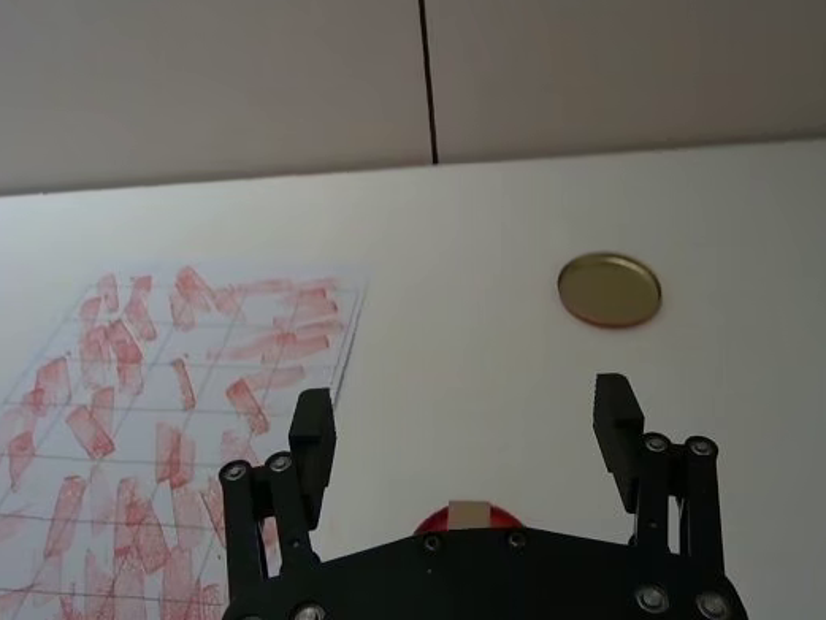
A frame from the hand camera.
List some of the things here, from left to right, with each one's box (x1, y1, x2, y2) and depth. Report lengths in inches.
1. red round container: [414, 504, 523, 534]; 11.6 in
2. round gold metal lid: [558, 252, 661, 328]; 15.9 in

